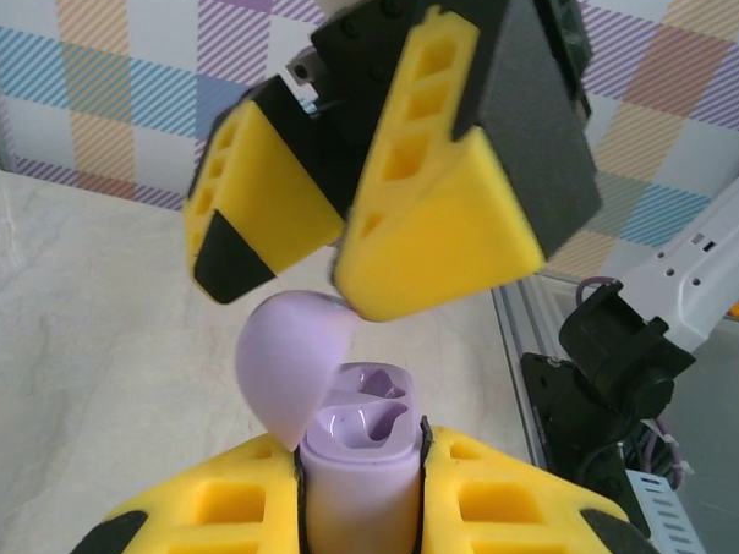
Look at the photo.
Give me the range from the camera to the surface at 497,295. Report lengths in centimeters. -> 63.9 cm
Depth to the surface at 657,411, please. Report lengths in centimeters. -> 37.6 cm
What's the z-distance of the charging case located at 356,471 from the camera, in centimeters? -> 6.9 cm
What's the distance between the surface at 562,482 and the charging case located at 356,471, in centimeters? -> 3.0 cm
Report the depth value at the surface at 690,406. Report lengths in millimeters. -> 545 mm
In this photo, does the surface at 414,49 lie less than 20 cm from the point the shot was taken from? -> yes
